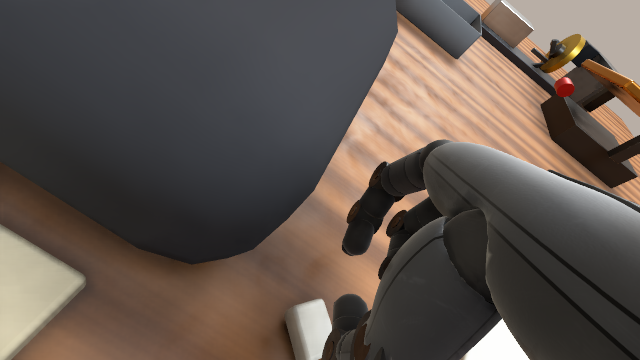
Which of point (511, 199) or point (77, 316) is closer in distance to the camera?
point (511, 199)

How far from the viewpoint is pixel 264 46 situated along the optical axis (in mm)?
101

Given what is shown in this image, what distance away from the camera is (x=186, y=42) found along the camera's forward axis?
0.089m

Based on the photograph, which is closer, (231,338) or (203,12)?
(203,12)

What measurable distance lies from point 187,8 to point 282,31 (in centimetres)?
3.1

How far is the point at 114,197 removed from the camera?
10.5 cm

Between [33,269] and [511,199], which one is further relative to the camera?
[33,269]

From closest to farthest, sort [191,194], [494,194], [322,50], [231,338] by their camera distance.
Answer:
[494,194], [191,194], [322,50], [231,338]

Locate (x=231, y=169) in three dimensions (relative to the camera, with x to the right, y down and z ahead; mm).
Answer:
(-27, -3, 96)

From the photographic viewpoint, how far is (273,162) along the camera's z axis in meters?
0.101

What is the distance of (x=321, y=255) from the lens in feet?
0.731

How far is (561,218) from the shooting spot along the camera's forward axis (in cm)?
6.2

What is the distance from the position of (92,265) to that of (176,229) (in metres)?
0.077

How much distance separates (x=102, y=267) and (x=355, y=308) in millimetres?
126

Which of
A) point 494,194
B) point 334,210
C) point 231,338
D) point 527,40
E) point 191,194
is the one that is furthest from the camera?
point 527,40

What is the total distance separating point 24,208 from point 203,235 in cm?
11.0

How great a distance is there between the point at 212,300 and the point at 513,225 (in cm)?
15.6

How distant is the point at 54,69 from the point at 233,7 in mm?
53

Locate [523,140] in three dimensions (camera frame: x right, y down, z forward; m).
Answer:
(0.368, -0.071, 0.566)

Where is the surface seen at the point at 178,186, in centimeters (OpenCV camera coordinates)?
(-4.4, 0.2, 9.8)

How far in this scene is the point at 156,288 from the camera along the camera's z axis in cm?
16.2

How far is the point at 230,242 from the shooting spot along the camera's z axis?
0.127 meters

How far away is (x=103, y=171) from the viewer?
98 mm
